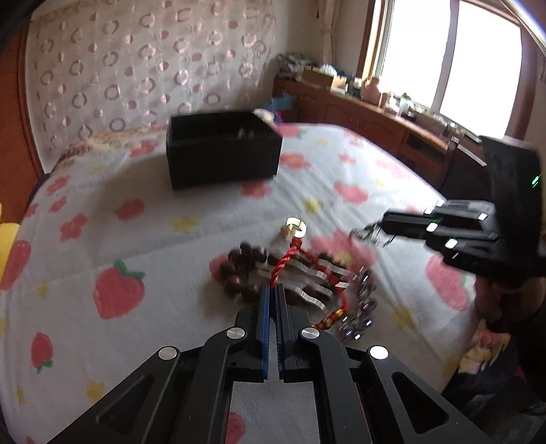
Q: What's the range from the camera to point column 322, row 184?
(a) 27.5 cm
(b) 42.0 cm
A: (a) 27.5 cm
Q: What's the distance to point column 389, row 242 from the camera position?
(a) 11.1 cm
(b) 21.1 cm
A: (b) 21.1 cm
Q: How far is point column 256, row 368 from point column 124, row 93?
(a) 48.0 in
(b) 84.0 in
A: (b) 84.0 in
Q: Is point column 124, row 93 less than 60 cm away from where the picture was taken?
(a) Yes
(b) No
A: (b) No
